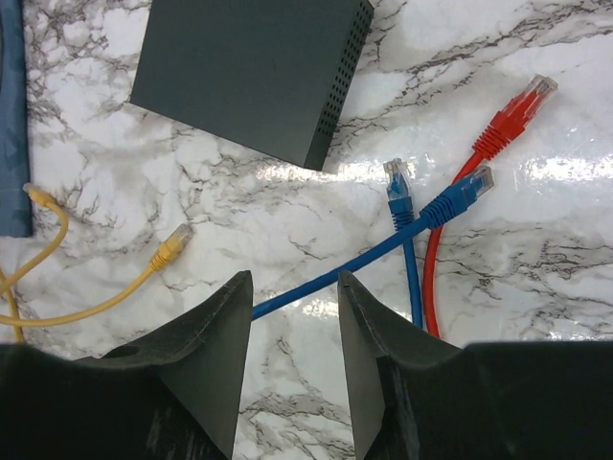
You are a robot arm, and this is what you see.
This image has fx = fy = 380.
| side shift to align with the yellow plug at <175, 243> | Left by 9.6 centimetres |
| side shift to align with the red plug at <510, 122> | Right by 10.3 centimetres |
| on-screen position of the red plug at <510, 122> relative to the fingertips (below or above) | Above |
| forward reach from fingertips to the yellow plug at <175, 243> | 9.9 centimetres |
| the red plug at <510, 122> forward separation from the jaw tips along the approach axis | 7.4 centimetres |
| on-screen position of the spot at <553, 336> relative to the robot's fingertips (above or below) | Below |
